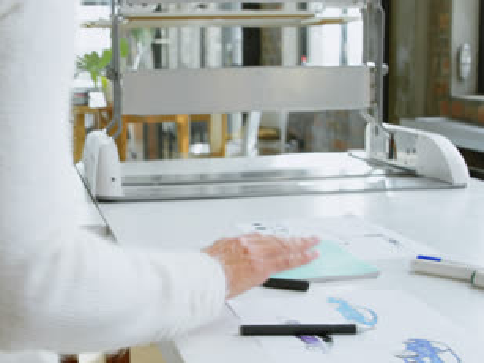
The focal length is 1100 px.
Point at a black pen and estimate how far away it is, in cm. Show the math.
Location: (297, 329)
Edge pixels: (240, 330), (357, 329)
Apparent size = sqrt((357 - 240)^2 + (330 - 329)^2) = 117 px
True size: about 12.5 cm
Depth = focal length * true size / apparent size = 1100 * 12.5 / 117 = 117.5 cm
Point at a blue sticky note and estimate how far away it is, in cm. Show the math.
Location: (331, 265)
Edge pixels: (271, 275), (376, 267)
Apparent size = sqrt((376 - 271)^2 + (275 - 267)^2) = 105 px
True size: about 12.9 cm
Depth = focal length * true size / apparent size = 1100 * 12.9 / 105 = 135.1 cm
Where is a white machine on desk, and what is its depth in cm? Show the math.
Location: (281, 169)
Edge pixels: (82, 175), (464, 163)
Apparent size = sqrt((464 - 82)^2 + (175 - 163)^2) = 382 px
True size: about 68.1 cm
Depth = focal length * true size / apparent size = 1100 * 68.1 / 382 = 196.1 cm
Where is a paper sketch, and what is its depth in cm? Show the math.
Location: (344, 235)
Edge pixels: (234, 224), (431, 250)
Apparent size = sqrt((431 - 234)^2 + (250 - 224)^2) = 199 px
True size: about 27.1 cm
Depth = focal length * true size / apparent size = 1100 * 27.1 / 199 = 149.8 cm
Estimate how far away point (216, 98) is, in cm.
194.9
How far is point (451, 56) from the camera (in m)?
3.097
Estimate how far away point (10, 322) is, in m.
1.021
